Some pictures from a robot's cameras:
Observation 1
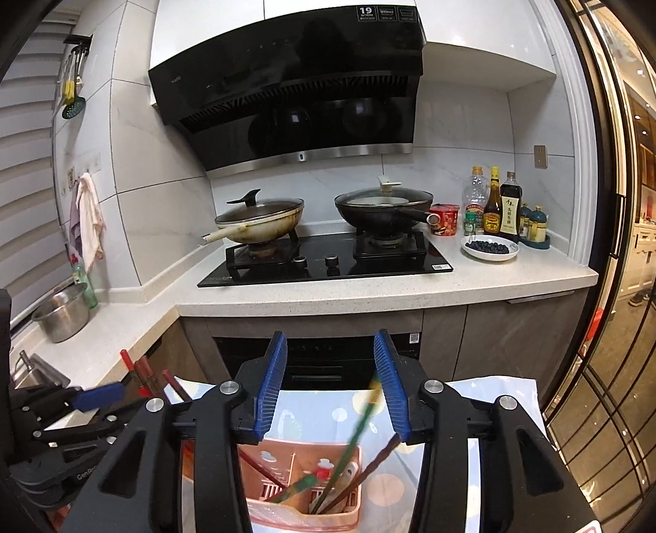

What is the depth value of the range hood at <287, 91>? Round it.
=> It's about 69 centimetres away.
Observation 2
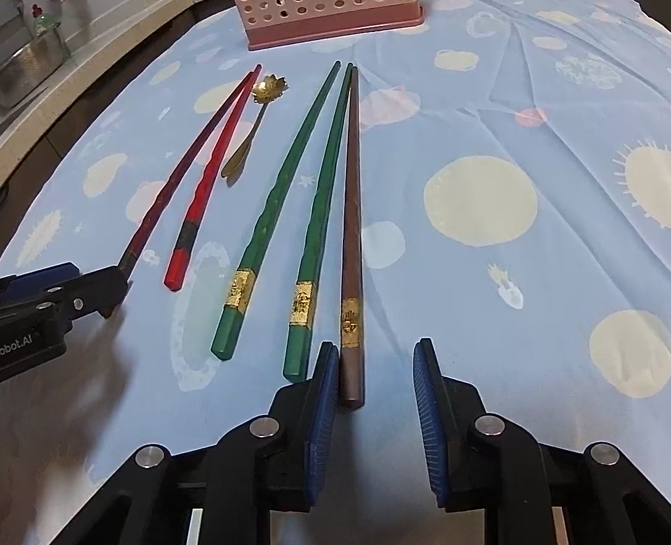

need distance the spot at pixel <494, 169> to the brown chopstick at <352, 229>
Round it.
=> Approximately 7 centimetres.
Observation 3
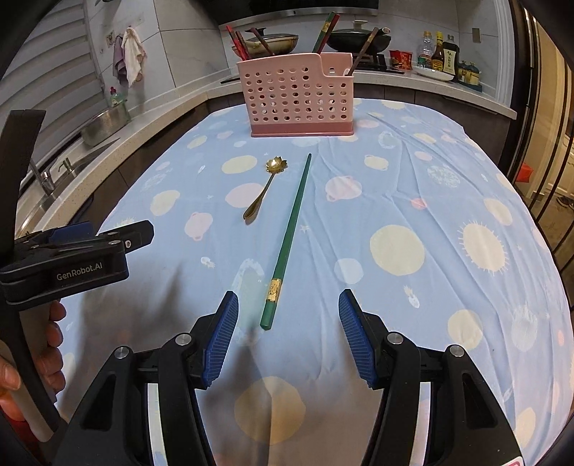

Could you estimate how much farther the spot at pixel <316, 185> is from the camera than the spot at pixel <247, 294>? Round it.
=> Estimated 8 centimetres.
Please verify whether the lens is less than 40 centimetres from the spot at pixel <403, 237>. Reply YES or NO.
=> YES
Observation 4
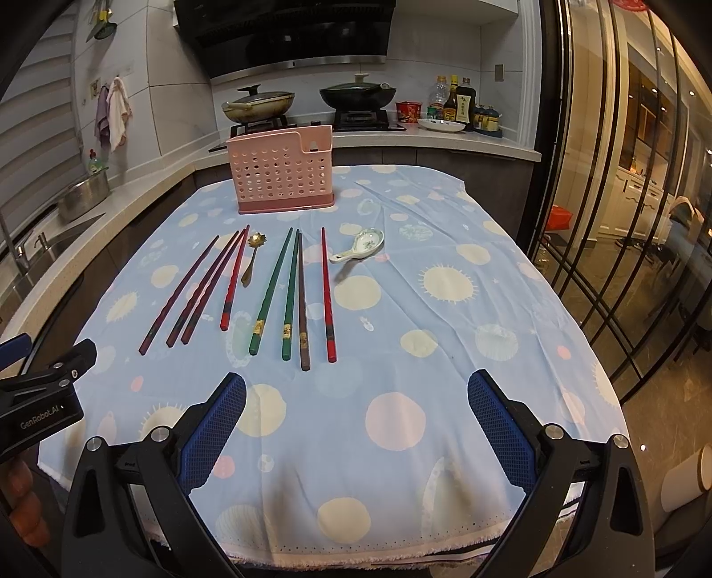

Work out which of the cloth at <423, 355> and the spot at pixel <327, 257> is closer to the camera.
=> The cloth at <423, 355>, by the look of it.
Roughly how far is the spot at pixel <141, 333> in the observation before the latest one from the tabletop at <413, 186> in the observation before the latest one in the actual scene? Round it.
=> Estimated: 32 centimetres.
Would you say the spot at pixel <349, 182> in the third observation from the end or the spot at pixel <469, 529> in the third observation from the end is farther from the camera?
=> The more distant is the spot at pixel <349, 182> in the third observation from the end.
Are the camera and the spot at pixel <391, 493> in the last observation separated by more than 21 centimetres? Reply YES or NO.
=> NO
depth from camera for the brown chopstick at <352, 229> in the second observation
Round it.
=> Roughly 16 centimetres.
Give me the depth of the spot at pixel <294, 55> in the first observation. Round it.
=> It's roughly 56 centimetres from the lens.
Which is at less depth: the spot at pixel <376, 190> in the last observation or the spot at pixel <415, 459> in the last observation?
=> It looks like the spot at pixel <415, 459> in the last observation is nearer.
